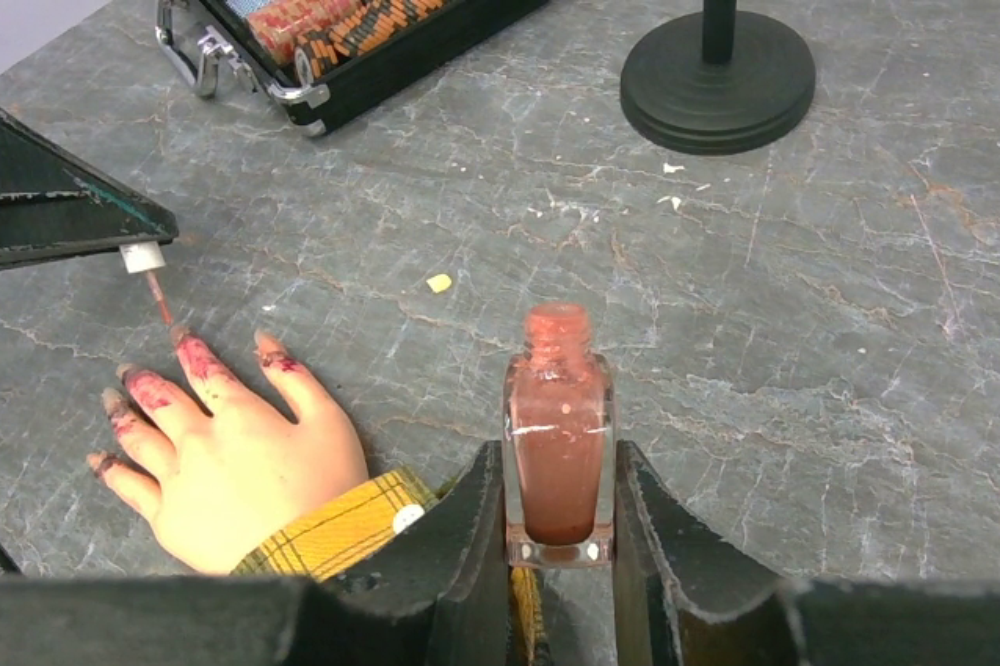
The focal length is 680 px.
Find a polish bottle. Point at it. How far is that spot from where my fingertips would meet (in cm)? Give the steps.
Where the fingertips would meet: pixel (564, 454), depth: about 15.0 cm
Polish bottle: pixel (558, 430), depth: about 11.8 cm
Ahead = object depth - fingertip depth = 11.8 - 15.0 = -3.2 cm
Right of the fingertips: about -0.1 cm
Down from the fingertips: about -0.8 cm
Distance = sqrt(ahead^2 + right^2 + down^2) = sqrt((-3.2)^2 + (-0.1)^2 + (-0.8)^2) = 3.3 cm
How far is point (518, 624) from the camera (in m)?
0.222
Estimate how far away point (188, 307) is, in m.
0.367
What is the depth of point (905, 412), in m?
0.282
